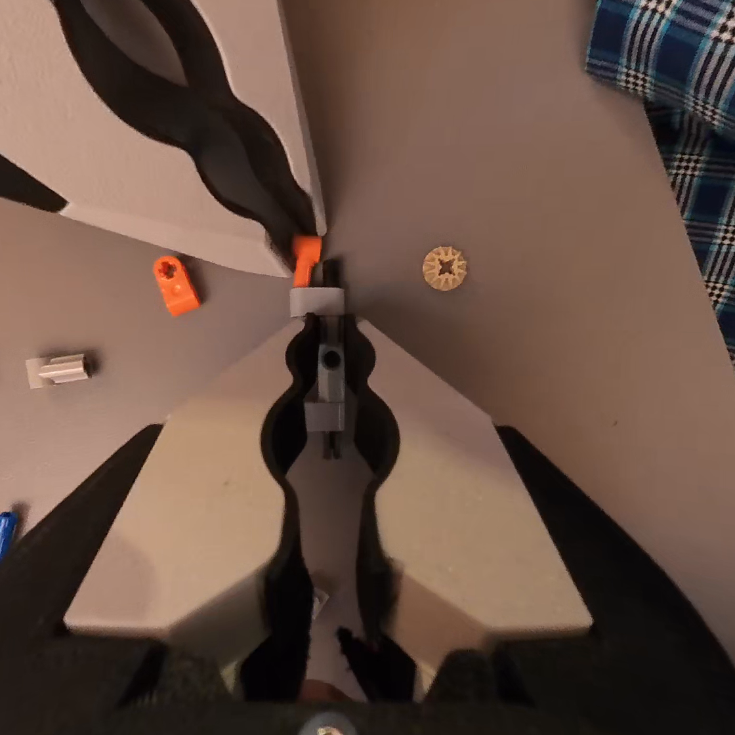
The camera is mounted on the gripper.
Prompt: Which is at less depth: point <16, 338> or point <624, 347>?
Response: point <16, 338>

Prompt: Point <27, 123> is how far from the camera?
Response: Maybe 8.4 cm.

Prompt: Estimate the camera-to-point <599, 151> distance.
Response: About 16.5 cm from the camera.

